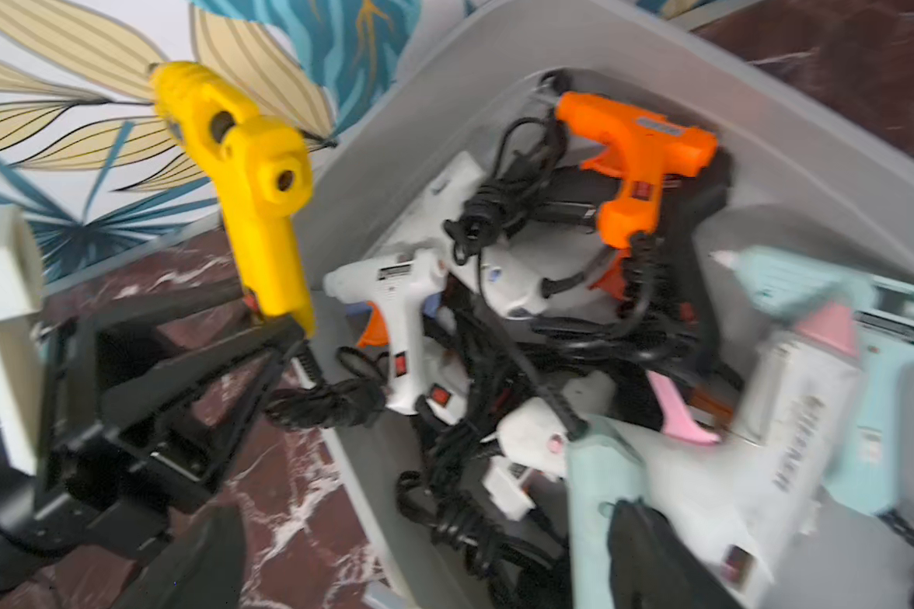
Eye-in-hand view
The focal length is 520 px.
[request] What is the remaining forward travel for the fingers to reach the glue gun near column 903, row 314 in inches? Leave out the unit.
[reply] 6
[request] Which way, and how far, should the hand shift sideways to be centered on the glue gun near column 903, row 314 in inches?
[reply] right 10
